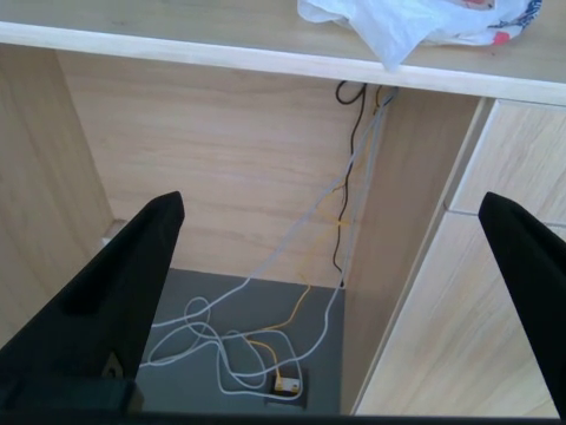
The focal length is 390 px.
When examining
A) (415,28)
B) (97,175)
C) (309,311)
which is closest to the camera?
(415,28)

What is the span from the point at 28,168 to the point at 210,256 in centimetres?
57.2

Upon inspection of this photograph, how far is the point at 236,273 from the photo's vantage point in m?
1.334

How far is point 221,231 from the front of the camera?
121.7cm

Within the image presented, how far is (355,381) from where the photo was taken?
2.811ft

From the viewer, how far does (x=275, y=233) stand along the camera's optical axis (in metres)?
1.186

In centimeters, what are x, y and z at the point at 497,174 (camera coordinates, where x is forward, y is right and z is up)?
(38.7, 21.8, 3.9)

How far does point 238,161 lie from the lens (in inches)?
40.73

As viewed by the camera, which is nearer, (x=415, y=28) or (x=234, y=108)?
(x=415, y=28)

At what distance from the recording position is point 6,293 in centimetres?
87.2

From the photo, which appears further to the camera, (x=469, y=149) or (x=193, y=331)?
(x=193, y=331)

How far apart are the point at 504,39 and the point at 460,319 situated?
38.0cm

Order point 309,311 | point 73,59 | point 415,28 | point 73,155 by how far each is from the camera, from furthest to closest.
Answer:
point 309,311 > point 73,155 > point 73,59 > point 415,28

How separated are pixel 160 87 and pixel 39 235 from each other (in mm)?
438

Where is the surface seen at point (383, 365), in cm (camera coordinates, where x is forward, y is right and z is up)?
(67.4, 17.8, -26.7)

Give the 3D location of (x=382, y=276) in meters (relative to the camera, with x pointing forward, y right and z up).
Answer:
(0.704, 0.183, -0.117)

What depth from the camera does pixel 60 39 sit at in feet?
1.178

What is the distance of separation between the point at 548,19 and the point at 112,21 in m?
0.489

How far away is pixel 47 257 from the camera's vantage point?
0.978 meters

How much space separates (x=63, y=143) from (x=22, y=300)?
370 mm

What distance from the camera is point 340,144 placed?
3.133 ft

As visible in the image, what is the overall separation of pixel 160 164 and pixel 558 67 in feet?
3.058

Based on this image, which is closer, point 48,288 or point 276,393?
point 48,288
